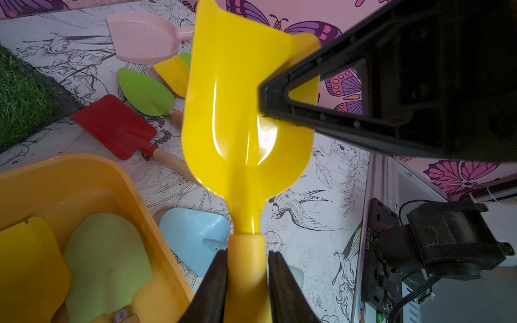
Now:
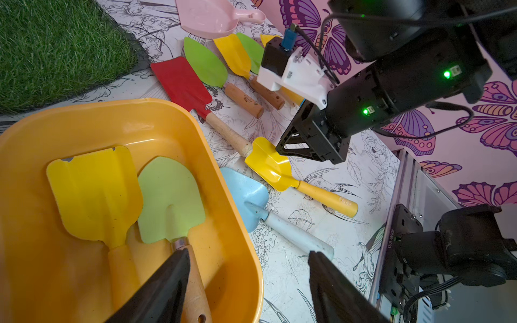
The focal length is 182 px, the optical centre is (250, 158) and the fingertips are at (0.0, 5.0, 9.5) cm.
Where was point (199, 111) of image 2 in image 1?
[141, 148]
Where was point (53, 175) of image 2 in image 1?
out of view
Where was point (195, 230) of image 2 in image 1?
[143, 291]
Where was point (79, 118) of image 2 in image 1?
out of view
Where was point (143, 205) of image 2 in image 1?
[72, 280]
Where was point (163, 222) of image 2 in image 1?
[101, 292]
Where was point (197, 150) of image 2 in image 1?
[130, 201]
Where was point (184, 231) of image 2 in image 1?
[128, 298]
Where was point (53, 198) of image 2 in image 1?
out of view
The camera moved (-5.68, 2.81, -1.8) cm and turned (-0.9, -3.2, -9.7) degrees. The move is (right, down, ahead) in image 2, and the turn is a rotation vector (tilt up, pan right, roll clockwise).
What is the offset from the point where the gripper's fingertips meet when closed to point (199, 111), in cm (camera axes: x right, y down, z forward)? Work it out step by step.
Match in image 1: (141, 148)
Lens distortion: small
Corrected for the turn = (141, 148) rotated by (0.9, 3.2, 9.7) degrees = (158, 129)
Disparity in x = 158 − 199 = -41 px
Pixels from centre = 158 − 250 = -92 px
Depth = (focal length × move right − pixels from centre × move ahead) ÷ disparity = (182 × (-5.68) − (-92) × (-1.8)) ÷ (-41) = (-1033.76 − 165.6) ÷ (-41) = -1199.36 ÷ (-41) = 29.3 cm
Right of the camera ≈ -8.2 cm
Down from the camera ≈ -7.1 cm
Offset = (right, down, depth) − fingertips = (-8.2, -7.1, 29.3) − (0.0, 5.0, 9.5) = (-8.2, -12.1, 19.8) cm
Between the fingers? no
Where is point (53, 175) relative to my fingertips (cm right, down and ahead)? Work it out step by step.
Match in image 1: out of view, so can't triangulate
Estimated depth ≈ 17.2 cm
Right of the camera = (x − centre x) × depth ÷ focal length = (53 − 250) × 17.2 ÷ 182 = -18.6 cm
Down from the camera = (y − centre y) × depth ÷ focal length = (175 − 158) × 17.2 ÷ 182 = 1.6 cm
Offset = (right, down, depth) − fingertips = (-18.6, 1.6, 17.2) − (0.0, 5.0, 9.5) = (-18.6, -3.4, 7.7) cm
Between the fingers? no
